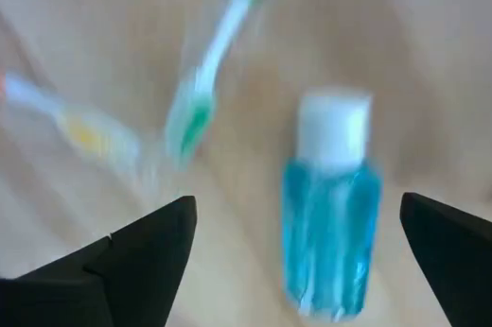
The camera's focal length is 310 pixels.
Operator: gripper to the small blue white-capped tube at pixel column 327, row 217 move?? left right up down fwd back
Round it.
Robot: Right by 1cm; down by 1cm; forward by 0cm
